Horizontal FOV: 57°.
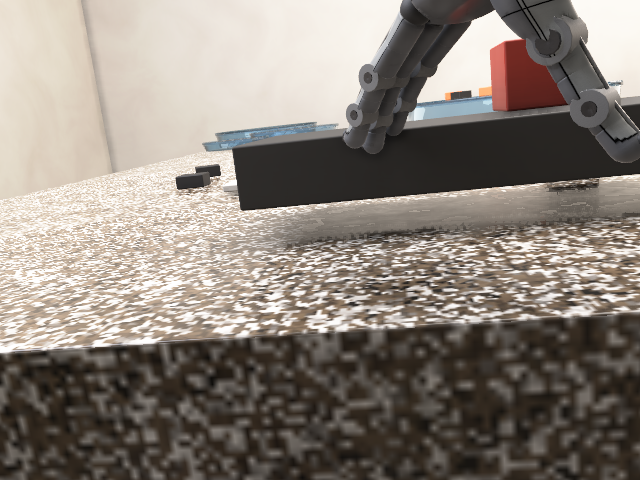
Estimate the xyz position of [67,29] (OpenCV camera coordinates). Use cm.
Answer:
(-132.9, -110.8, 310.2)

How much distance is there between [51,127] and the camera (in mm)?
2881

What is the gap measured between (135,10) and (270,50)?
2.565ft

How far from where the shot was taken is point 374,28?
3.121m

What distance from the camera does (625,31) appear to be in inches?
117.53

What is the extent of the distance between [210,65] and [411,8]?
3.122m

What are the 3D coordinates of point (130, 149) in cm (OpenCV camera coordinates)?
(-109.9, -52.5, 342.0)

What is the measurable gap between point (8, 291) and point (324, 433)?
0.264 meters

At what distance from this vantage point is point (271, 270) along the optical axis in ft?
1.276

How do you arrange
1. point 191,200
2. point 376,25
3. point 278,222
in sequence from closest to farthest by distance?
point 278,222 → point 191,200 → point 376,25

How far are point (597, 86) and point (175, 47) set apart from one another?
3281 millimetres

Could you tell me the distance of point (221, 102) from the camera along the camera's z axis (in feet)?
10.826

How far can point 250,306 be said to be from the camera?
31.8 centimetres

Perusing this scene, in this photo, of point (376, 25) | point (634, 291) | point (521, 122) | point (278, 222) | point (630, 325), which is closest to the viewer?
point (630, 325)

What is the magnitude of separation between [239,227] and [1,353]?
0.959 feet

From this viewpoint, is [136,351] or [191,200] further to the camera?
[191,200]

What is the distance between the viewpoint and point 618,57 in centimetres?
301.5

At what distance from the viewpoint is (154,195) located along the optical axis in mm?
944

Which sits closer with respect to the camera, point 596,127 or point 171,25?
point 596,127

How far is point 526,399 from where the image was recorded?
0.870 feet

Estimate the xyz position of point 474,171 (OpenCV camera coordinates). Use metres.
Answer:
(0.113, -0.050, 0.431)

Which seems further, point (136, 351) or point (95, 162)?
point (95, 162)

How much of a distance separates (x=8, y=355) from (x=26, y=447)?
50 mm
